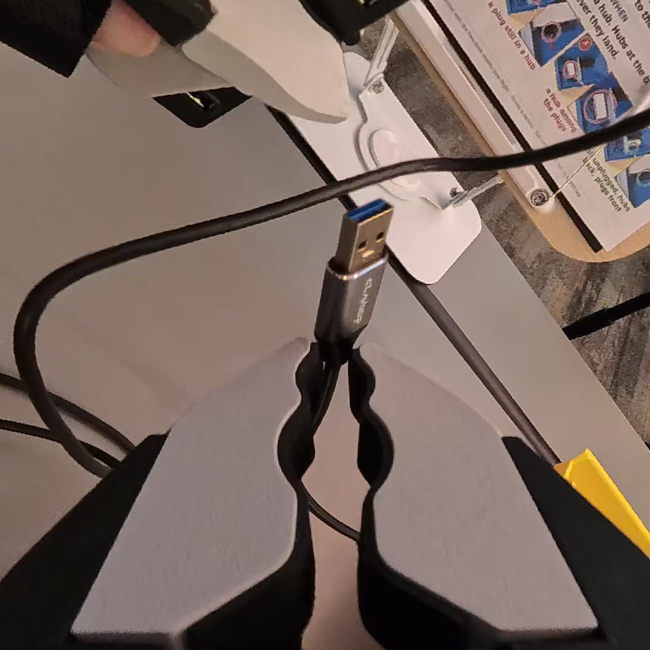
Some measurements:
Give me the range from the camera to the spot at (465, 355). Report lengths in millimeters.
484 millimeters
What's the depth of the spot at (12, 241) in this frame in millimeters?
297 millimeters
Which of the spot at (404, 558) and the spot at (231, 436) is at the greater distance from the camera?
The spot at (231, 436)
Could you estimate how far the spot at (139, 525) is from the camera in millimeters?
76 millimeters
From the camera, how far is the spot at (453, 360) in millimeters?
471 millimeters
